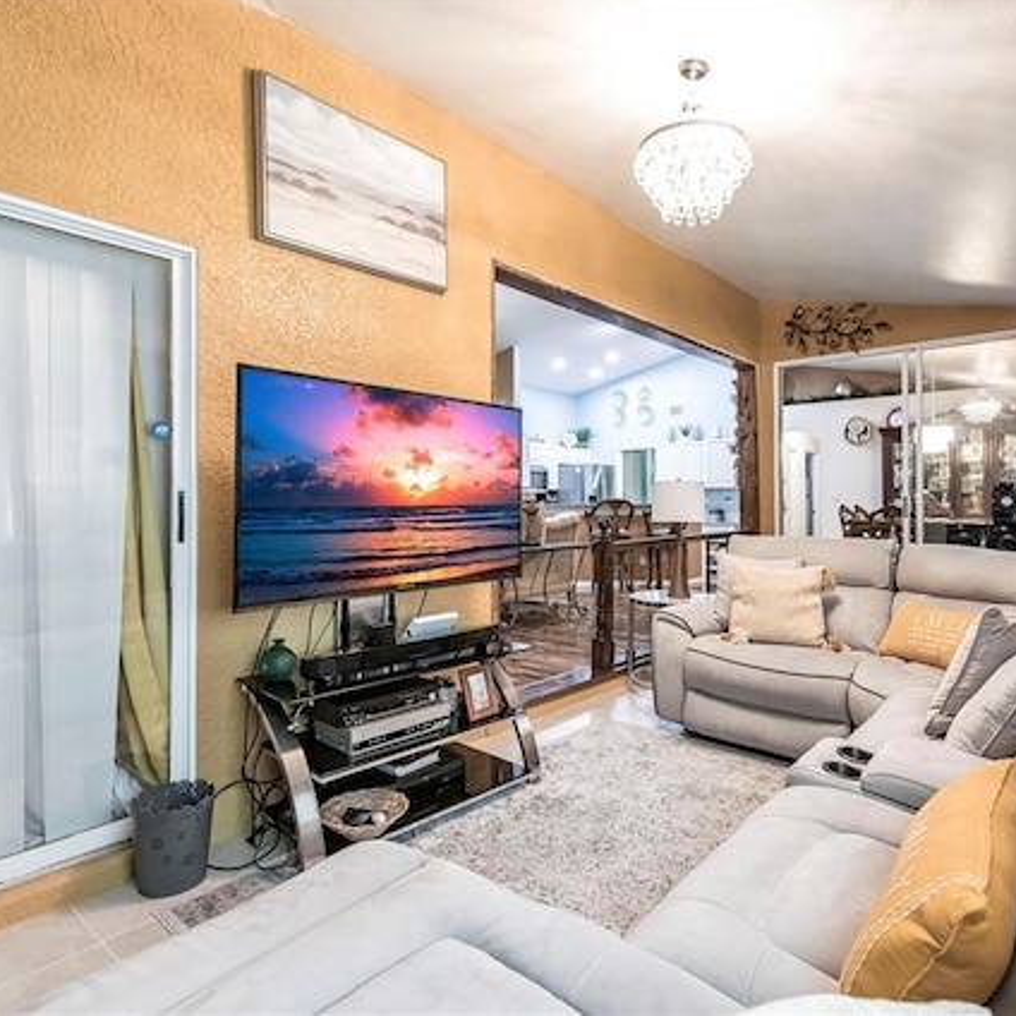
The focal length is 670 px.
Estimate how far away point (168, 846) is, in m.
2.00
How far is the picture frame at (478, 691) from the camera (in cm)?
273.4
